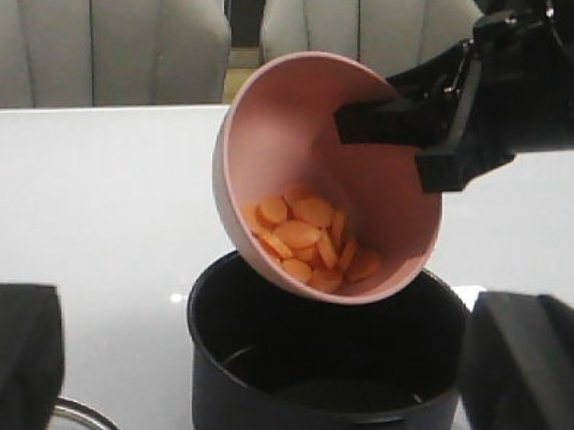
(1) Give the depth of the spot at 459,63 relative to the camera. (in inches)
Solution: Approximately 15.0 in.
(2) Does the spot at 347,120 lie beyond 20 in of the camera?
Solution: Nope.
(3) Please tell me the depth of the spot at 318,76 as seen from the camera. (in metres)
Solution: Approximately 0.400 m.
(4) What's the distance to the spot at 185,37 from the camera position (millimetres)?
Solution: Approximately 1322 mm.
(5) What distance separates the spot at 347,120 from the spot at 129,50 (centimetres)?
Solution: Approximately 104.7 cm.
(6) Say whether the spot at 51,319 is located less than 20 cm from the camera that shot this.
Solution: Yep.
